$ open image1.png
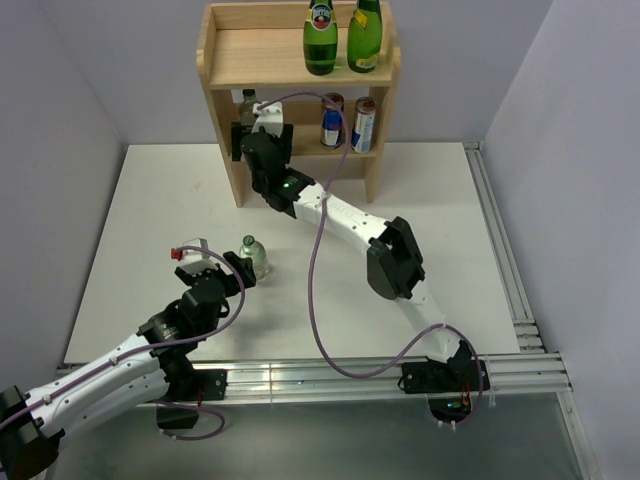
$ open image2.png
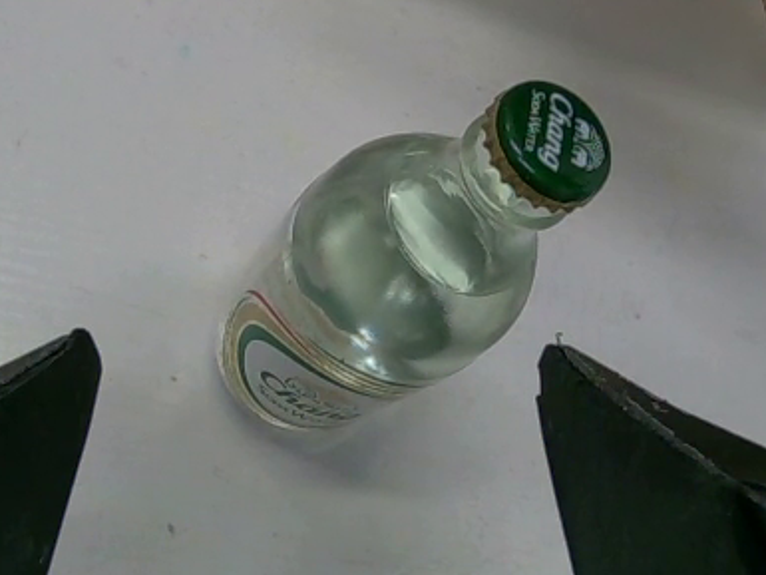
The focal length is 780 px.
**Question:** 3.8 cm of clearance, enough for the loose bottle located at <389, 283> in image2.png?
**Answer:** Nope.

